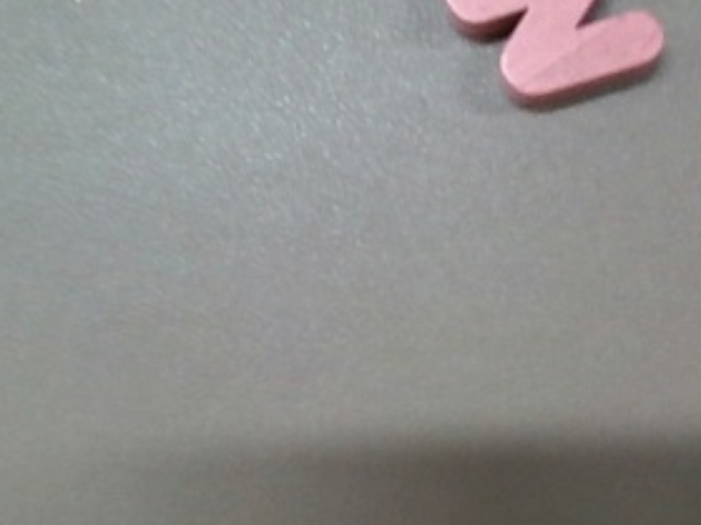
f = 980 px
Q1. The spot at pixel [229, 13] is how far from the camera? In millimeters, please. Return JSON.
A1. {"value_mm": 161}

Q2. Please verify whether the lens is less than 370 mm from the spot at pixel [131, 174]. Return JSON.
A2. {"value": true}

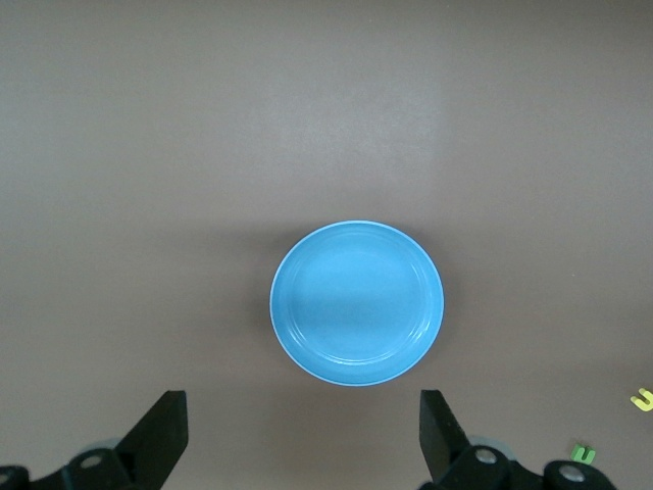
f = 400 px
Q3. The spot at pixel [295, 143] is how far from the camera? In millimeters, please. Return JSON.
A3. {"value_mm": 443}

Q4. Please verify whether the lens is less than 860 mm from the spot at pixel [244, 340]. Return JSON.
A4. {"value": true}

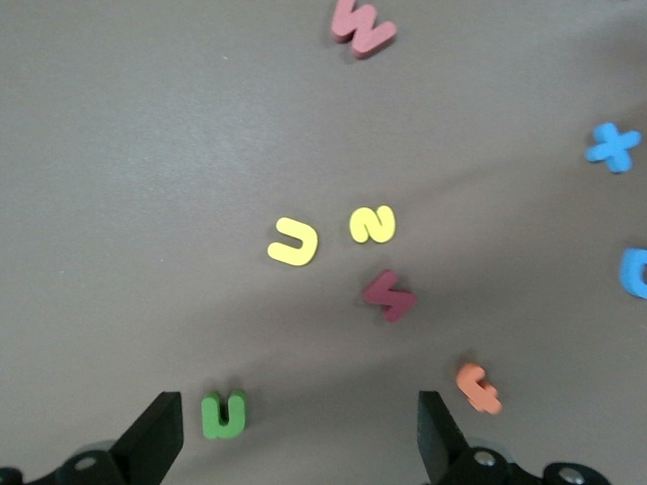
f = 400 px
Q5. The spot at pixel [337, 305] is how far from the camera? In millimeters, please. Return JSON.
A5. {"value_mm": 228}

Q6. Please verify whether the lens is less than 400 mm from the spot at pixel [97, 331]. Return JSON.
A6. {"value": true}

